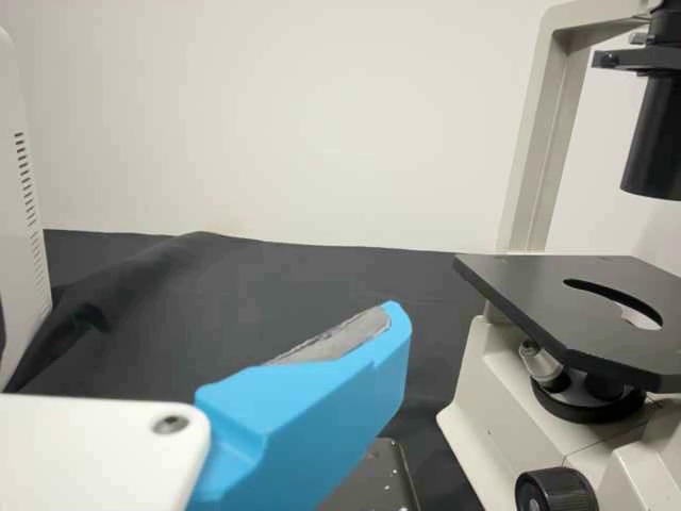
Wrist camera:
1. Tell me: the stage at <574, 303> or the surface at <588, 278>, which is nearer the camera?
stage at <574, 303>
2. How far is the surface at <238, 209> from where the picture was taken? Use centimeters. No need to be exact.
113
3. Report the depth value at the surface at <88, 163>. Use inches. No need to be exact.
43
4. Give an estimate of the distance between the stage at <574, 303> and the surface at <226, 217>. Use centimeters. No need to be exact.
93
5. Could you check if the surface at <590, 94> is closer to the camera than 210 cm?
Yes.
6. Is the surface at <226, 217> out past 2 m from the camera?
No.
